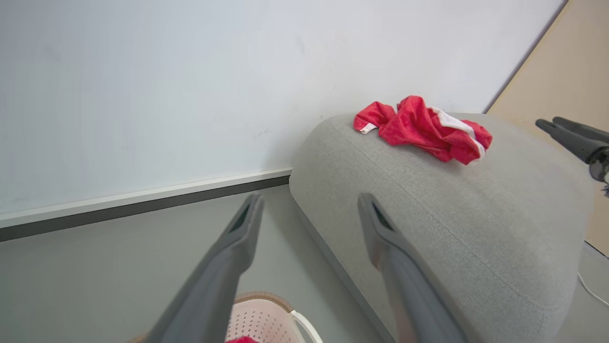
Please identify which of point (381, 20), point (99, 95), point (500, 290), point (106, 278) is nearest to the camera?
point (500, 290)

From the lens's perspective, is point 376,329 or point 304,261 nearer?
point 376,329

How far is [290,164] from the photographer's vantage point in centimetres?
78.3

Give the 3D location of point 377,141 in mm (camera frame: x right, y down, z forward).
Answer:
(147, -81, 468)

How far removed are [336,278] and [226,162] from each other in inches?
16.71

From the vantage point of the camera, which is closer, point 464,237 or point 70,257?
point 464,237

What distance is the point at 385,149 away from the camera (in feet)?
1.486

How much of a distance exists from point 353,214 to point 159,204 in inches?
19.48

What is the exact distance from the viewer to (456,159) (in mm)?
411

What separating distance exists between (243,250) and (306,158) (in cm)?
48.2

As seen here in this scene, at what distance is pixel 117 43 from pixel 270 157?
1.410 ft

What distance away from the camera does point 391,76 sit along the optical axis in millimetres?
756

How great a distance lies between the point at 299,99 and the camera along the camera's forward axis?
622mm

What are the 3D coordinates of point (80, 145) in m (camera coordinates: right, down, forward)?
(-0.418, -0.069, 0.417)

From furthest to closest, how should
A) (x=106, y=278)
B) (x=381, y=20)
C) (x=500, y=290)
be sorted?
(x=381, y=20)
(x=106, y=278)
(x=500, y=290)

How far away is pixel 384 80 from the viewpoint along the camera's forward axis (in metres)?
0.748

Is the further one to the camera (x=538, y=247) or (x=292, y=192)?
(x=292, y=192)

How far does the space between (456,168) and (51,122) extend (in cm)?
72.0

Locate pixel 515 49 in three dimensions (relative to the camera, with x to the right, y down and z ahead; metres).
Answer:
(1.074, -0.672, 1.116)

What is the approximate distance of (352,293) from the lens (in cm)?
52.6

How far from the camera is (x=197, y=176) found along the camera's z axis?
610mm

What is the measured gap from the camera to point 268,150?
2.238 feet

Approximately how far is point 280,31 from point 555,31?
5.142 feet
